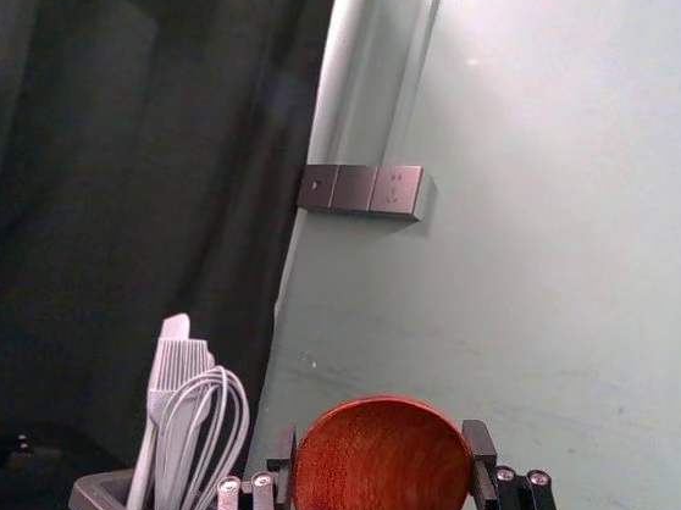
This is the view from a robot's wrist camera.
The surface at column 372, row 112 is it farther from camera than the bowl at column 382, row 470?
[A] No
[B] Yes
B
